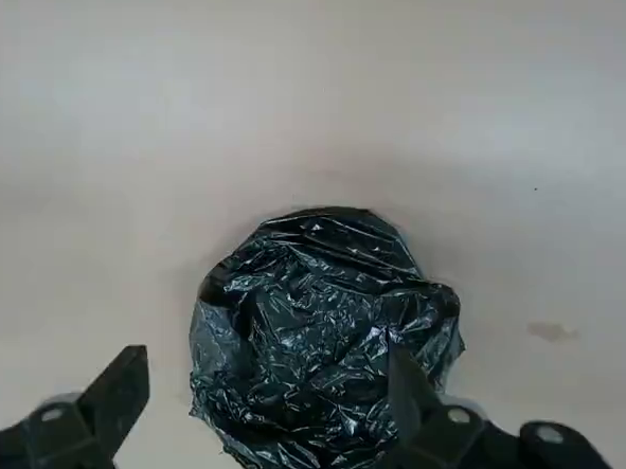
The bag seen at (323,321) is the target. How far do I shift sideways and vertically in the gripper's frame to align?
Move the gripper 4.1 centimeters right and 12.5 centimeters down.
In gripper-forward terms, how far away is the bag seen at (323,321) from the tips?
Looks like 36.1 centimeters.
